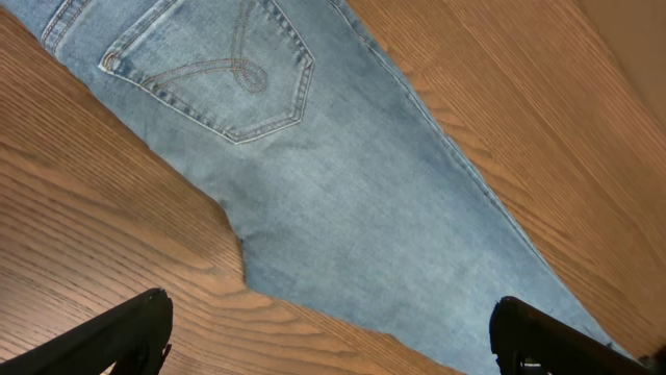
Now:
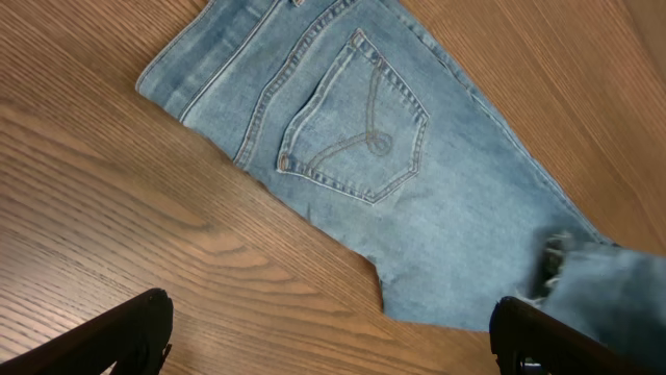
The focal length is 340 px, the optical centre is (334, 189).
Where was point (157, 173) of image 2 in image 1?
[166, 219]
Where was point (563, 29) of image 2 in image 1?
[549, 70]
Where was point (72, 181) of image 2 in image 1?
[86, 229]
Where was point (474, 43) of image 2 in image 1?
[464, 86]
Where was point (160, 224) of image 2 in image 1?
[168, 268]
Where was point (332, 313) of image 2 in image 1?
[337, 353]
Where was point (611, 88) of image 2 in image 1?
[601, 121]
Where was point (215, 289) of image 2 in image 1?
[221, 331]
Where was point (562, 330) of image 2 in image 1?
on the gripper
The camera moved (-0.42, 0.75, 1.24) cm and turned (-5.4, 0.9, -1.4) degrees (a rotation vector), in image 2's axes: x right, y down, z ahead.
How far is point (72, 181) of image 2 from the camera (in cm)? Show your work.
Same point in image 1: (86, 229)
Lens distortion: small
Without the rotation = (86, 229) rotated by (5.4, -0.9, 1.4) degrees = (79, 191)
Parallax in y = 191 − 181 = 10 px
Pixels from centre = 191 − 189 = 2 px
Depth = (focal length × move down − pixels from centre × move ahead) / parallax = (340 × 0.75 − 2 × 1.24) / 10 = (255 − 2.48) / 10 = 252.52 / 10 = 25.3 cm
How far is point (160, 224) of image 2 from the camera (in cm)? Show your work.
Same point in image 1: (168, 268)
Lens distortion: small
Without the rotation = (168, 268) rotated by (5.4, -0.9, 1.4) degrees = (163, 231)
Parallax in y = 231 − 224 = 7 px, too small to triangulate
Depth ≈ 28.6 cm
